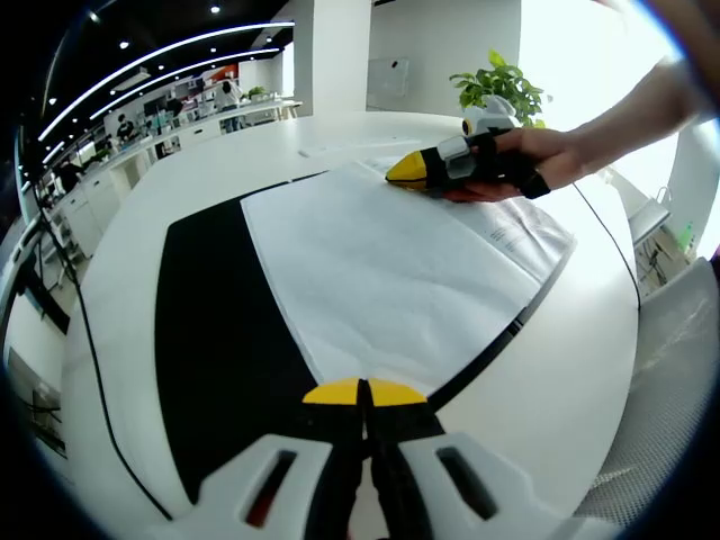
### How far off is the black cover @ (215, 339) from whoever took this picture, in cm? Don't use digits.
thirteen centimetres

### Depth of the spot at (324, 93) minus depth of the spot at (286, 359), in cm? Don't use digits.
two hundred one centimetres

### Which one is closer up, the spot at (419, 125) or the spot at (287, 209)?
the spot at (287, 209)

